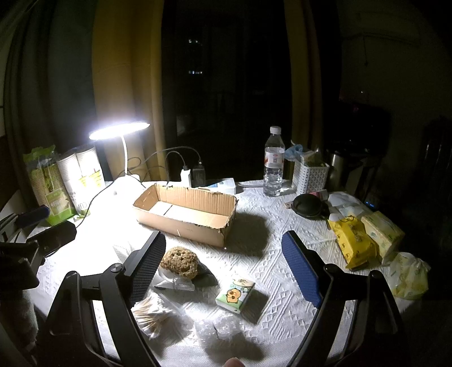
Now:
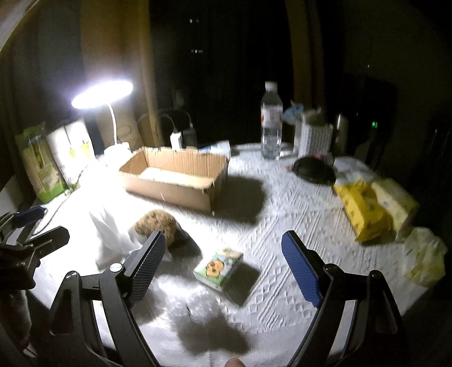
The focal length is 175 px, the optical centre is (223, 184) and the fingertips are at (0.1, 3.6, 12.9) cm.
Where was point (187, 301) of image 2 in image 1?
[214, 322]
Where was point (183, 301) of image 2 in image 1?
[210, 323]
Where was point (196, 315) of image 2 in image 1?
[223, 333]
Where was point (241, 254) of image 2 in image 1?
[254, 283]
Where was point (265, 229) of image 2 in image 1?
[270, 262]
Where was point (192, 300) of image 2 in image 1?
[219, 322]
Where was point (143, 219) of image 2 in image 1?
[169, 256]
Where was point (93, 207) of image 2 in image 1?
[110, 238]
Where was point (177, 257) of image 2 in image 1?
[198, 287]
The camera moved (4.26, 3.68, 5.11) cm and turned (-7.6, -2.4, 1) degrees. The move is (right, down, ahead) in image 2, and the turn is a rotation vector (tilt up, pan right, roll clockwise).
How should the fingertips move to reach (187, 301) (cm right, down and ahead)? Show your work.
Match in image 1: (214, 322)
Lens distortion: too large to triangulate
Depth by eye ≈ 17.3 cm
Right of the camera ≈ -4.3 cm
Down from the camera ≈ 14.1 cm
From the fingertips = (right, down, depth) - fingertips = (-4.3, 14.1, 17.3) - (0.1, 3.6, 12.9) = (-4.4, 10.5, 4.4) cm
Between the fingers? no
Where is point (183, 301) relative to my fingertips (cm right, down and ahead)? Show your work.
Match in image 1: (210, 323)
Lens distortion: too large to triangulate
Depth by eye ≈ 17.4 cm
Right of the camera ≈ -4.9 cm
Down from the camera ≈ 14.2 cm
From the fingertips = (right, down, depth) - fingertips = (-4.9, 14.2, 17.4) - (0.1, 3.6, 12.9) = (-5.0, 10.6, 4.5) cm
Between the fingers? no
